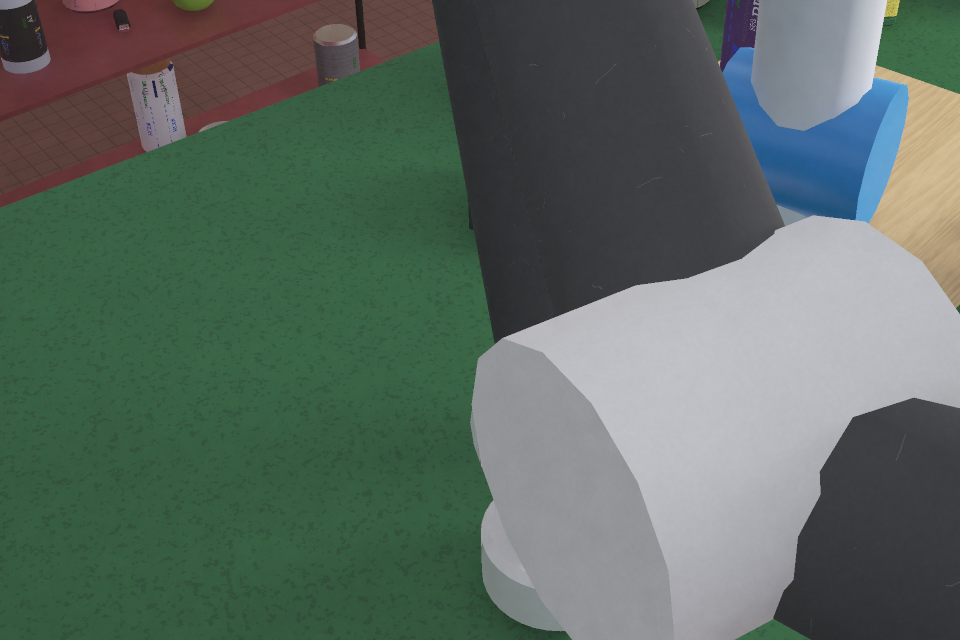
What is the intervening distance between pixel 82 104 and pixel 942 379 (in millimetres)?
2680

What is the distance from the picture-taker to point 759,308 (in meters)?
0.185

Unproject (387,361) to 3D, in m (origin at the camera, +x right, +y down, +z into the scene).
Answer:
(-0.051, 0.023, 0.736)

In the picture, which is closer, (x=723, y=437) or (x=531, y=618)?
(x=723, y=437)

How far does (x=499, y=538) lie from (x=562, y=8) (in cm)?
38.7

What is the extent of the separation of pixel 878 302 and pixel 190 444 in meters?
0.546

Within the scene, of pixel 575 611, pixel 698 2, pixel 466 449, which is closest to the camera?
pixel 575 611

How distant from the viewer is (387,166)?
88.6cm

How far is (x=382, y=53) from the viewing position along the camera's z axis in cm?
282.2

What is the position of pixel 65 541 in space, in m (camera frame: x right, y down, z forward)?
(-0.199, 0.106, 0.640)

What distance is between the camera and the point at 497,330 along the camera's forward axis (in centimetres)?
52.9

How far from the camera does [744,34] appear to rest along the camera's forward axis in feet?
2.809

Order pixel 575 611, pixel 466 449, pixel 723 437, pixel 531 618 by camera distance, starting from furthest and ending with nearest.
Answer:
pixel 466 449 → pixel 531 618 → pixel 575 611 → pixel 723 437

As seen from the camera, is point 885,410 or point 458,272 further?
point 458,272

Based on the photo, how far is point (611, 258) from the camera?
0.202 meters

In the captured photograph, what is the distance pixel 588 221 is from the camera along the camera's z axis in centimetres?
20.9

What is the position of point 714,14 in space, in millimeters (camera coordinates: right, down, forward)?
(183, -238, 1043)

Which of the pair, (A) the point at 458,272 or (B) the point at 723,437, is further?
(A) the point at 458,272

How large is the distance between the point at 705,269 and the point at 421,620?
1.420 ft

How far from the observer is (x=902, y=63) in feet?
3.208

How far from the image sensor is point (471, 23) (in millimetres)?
469

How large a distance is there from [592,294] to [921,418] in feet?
0.168

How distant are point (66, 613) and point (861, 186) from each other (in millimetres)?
397
